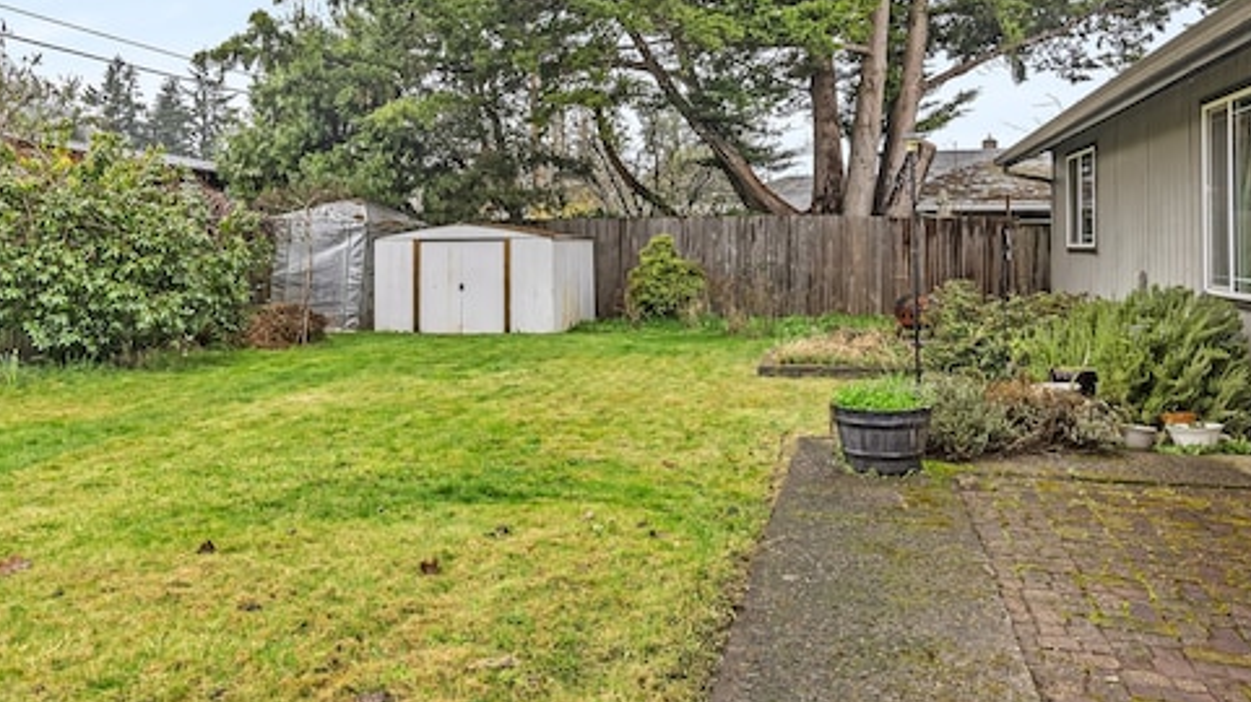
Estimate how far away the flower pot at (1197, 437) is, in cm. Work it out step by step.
Edge pixels: (1164, 431), (1222, 431)
True size ~ 33.8 cm
Size in the image = 1222 - 1164 = 58 px
Focal length ~ 930 px
Depth = focal length * true size / size in the image = 930 * 33.8 / 58 = 542.0 cm
